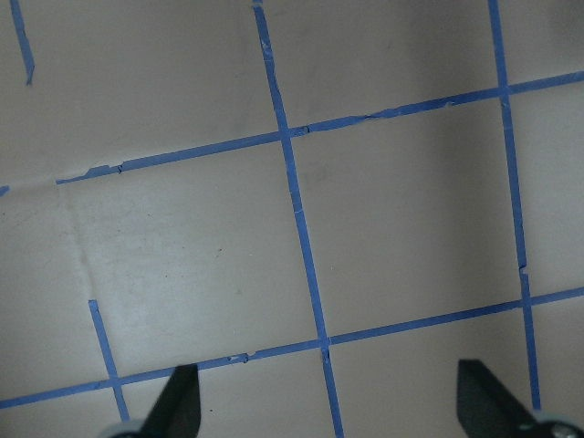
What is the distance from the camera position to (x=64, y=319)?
475mm

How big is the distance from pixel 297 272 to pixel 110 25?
0.323 meters

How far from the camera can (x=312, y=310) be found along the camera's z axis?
0.482 meters

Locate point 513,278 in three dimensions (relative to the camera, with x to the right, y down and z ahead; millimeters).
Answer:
(247, 72, 482)

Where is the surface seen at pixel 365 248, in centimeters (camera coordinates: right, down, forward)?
(7.6, 3.6, 47.2)

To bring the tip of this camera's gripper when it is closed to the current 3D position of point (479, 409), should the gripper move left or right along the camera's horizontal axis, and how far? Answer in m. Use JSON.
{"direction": "right", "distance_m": 0.044}

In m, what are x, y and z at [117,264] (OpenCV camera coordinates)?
(-0.199, 0.053, 0.467)

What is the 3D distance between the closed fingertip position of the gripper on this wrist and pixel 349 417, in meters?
0.393

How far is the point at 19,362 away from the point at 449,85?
1.873 ft

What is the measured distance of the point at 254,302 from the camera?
1.570 feet

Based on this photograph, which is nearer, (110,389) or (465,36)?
(465,36)

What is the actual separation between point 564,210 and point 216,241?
38.9 centimetres

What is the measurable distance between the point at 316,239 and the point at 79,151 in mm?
270

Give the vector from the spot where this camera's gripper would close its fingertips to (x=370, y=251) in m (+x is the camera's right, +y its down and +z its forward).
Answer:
(0.071, -0.020, 0.313)

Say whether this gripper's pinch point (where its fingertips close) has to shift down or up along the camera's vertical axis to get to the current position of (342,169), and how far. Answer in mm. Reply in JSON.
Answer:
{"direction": "up", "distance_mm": 111}

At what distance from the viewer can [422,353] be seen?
49.4cm

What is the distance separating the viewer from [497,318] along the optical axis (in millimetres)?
489

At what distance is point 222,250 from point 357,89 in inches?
8.91

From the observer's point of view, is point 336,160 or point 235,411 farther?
point 235,411

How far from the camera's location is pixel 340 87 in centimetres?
44.3

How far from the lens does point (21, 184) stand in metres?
0.450

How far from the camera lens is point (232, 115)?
44.5 centimetres

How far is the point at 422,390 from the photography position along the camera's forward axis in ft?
1.646

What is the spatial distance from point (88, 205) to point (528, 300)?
1.659ft
